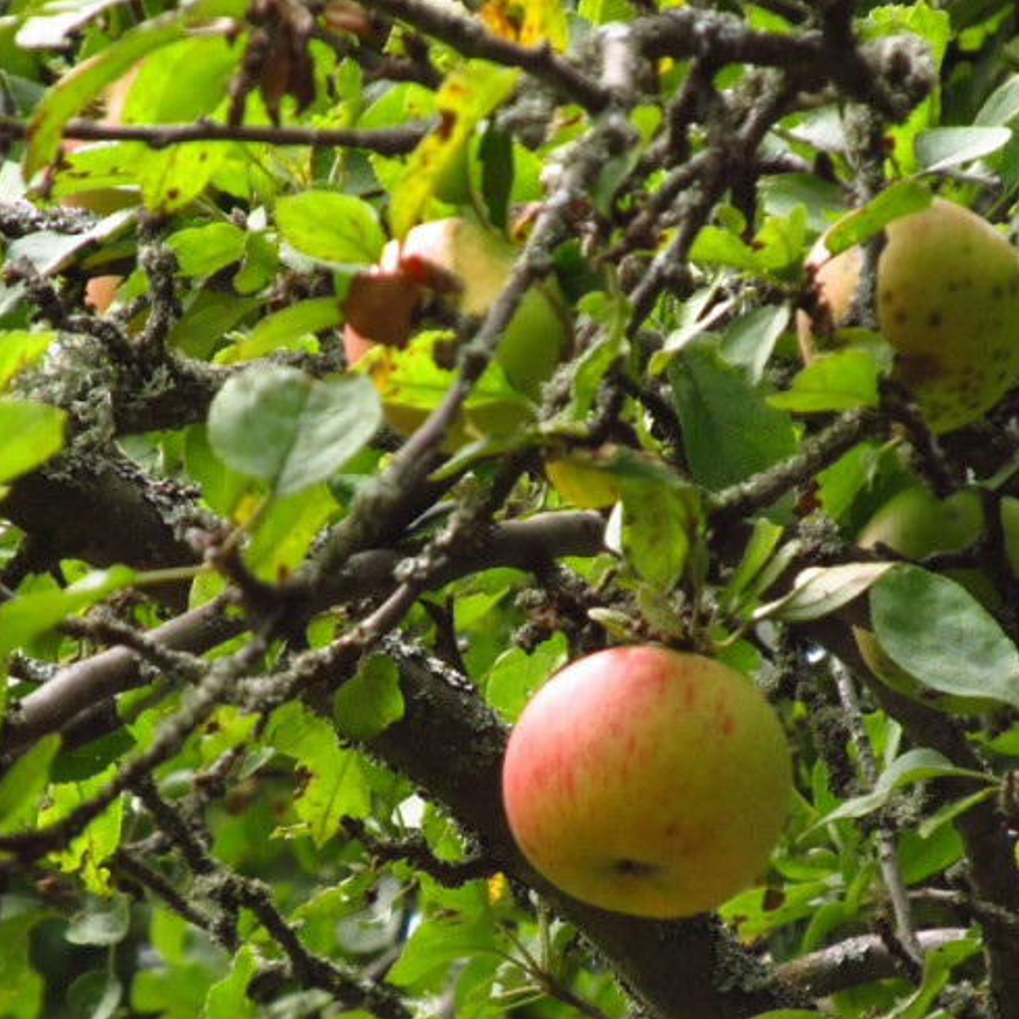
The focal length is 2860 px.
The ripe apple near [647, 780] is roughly seven centimetres across.
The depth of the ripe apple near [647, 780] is sixty-nine centimetres.
